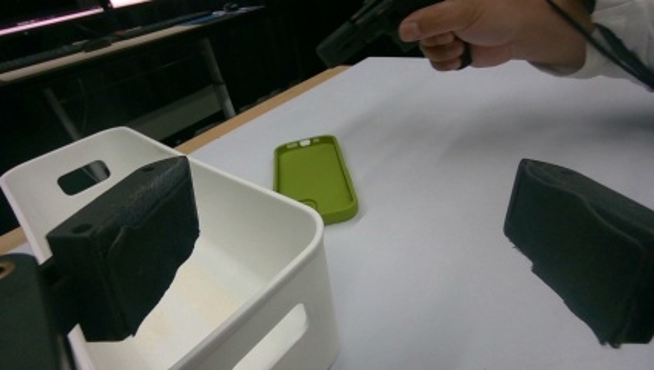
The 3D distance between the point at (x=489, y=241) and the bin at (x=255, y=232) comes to 16.9 cm.
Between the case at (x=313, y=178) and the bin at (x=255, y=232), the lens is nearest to the bin.
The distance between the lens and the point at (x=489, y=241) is 24.5 cm.
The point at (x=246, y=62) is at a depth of 243.7 cm.
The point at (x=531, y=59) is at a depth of 30.8 cm.
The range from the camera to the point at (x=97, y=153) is 30.6 cm.
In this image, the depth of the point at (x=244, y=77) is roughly 246.4 cm.
